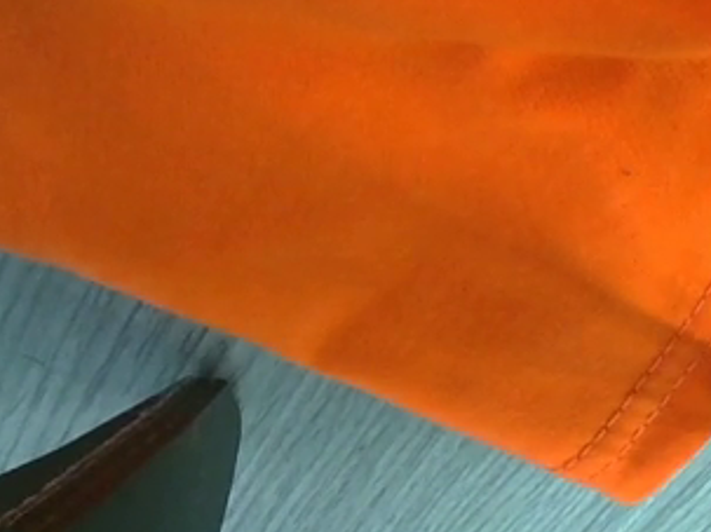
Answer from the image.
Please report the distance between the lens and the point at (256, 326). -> 14.4 cm
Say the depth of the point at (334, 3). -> 11.8 cm
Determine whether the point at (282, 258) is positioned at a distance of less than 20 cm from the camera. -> Yep
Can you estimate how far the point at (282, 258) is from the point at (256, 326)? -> 1.3 cm
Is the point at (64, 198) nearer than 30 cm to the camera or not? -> Yep
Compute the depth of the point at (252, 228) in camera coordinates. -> 13.5 cm
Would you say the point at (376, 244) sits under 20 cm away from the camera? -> Yep
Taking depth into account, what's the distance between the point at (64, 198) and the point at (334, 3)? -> 4.5 cm
